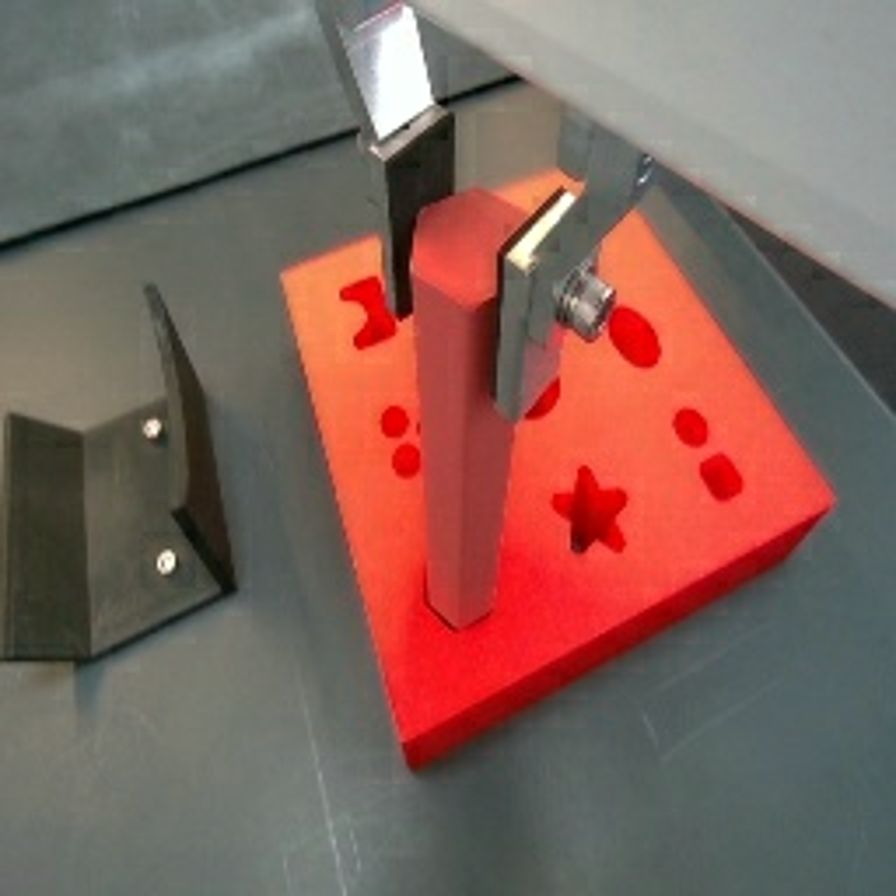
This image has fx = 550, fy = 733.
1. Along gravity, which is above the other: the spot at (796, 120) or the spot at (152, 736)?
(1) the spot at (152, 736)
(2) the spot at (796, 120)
2
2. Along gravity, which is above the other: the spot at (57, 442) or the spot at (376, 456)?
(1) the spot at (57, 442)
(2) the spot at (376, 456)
2
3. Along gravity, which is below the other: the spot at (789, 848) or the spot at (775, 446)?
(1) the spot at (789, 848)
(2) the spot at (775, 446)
1
